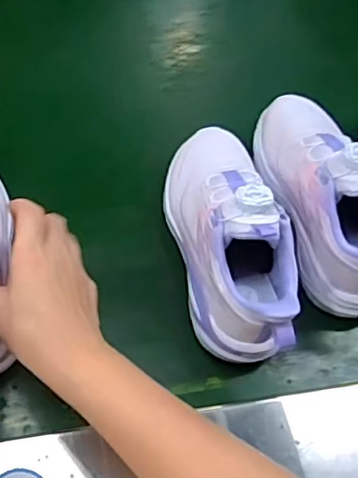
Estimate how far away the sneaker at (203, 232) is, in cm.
49.6
